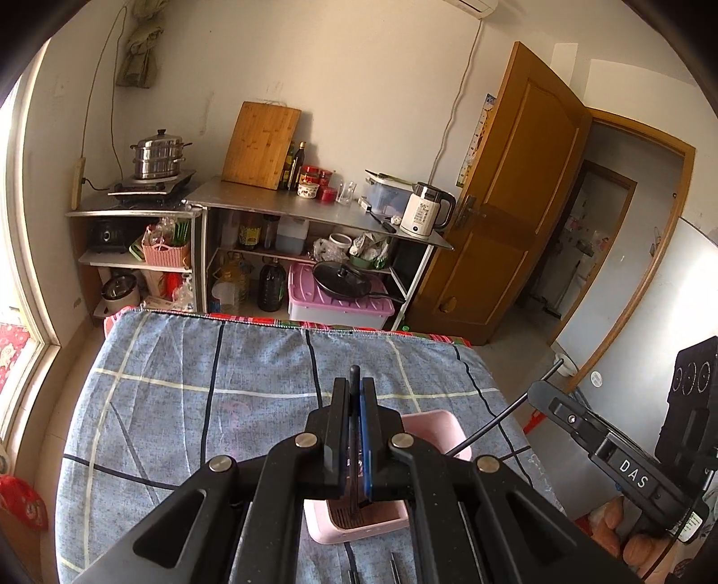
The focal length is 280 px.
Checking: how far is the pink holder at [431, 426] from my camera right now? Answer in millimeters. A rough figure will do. ~278 mm
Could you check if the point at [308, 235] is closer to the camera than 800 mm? No
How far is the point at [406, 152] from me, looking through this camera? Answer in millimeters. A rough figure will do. ~1349 mm
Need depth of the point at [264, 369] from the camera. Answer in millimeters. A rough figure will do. ~417 mm
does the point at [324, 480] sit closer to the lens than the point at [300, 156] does Yes
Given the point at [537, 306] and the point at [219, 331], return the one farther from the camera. The point at [537, 306]
